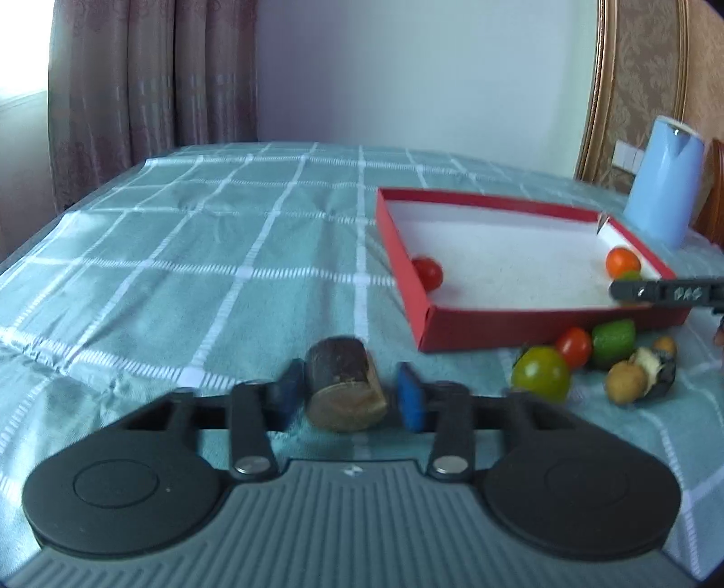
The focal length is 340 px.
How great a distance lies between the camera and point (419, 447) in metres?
0.14

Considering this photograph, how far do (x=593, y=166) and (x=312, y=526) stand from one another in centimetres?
122.5

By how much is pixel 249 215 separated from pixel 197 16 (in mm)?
869

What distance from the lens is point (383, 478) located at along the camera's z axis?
57 mm

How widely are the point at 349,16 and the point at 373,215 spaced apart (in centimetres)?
104.6

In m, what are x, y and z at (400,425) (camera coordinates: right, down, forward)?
(0.022, 0.065, 0.148)

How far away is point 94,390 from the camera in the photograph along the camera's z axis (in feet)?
0.46

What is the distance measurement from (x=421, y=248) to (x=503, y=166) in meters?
0.48

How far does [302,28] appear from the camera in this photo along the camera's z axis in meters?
0.96

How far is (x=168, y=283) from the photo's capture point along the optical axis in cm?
22.7

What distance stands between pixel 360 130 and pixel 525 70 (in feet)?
2.13

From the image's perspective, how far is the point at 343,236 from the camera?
0.30 m

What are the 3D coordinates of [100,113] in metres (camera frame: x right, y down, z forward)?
(-0.639, -0.439, 0.589)

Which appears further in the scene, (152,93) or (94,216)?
(152,93)

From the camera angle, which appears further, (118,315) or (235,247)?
(235,247)

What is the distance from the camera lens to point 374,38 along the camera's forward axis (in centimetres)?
94.4

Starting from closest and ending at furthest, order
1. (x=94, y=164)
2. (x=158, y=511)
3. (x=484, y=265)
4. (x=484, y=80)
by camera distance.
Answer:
(x=158, y=511)
(x=484, y=265)
(x=94, y=164)
(x=484, y=80)

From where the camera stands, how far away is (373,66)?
3.298 feet

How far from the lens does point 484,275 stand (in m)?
0.26

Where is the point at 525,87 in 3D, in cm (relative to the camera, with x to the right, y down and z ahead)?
(59.0, -68.3, 89.6)

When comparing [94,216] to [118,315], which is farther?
[94,216]

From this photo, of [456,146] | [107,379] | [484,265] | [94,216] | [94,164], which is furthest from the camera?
[456,146]

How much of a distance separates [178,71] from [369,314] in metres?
0.99
